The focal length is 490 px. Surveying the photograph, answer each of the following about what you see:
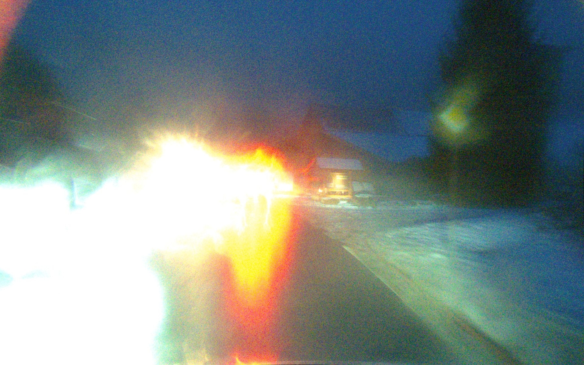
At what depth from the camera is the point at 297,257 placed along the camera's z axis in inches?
376

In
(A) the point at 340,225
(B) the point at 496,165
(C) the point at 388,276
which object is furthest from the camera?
(B) the point at 496,165

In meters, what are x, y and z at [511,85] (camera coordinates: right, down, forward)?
(11.23, -4.73, 25.74)

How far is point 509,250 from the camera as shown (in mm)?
12368

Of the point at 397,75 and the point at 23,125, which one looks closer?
the point at 397,75

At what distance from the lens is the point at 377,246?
1008cm

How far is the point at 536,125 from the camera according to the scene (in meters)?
27.3

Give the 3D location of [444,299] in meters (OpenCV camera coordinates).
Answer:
(1.78, 1.38, 5.93)

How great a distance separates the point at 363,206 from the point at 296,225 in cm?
1047

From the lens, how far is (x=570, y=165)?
131 ft

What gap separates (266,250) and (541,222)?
33.7ft

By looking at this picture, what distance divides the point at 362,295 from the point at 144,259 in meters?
4.72

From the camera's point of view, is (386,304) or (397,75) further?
(397,75)

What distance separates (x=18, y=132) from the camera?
27428mm

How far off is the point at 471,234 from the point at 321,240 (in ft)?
15.9

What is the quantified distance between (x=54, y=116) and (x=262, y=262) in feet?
106

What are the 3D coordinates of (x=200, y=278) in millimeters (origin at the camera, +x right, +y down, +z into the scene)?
(-1465, 1440, 7480)

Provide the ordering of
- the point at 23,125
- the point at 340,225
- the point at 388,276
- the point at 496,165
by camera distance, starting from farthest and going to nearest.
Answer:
the point at 23,125 → the point at 496,165 → the point at 340,225 → the point at 388,276

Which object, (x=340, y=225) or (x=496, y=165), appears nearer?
(x=340, y=225)

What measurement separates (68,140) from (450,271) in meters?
39.4

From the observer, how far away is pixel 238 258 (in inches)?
373

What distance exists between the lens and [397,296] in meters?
6.55

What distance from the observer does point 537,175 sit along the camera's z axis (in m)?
30.4
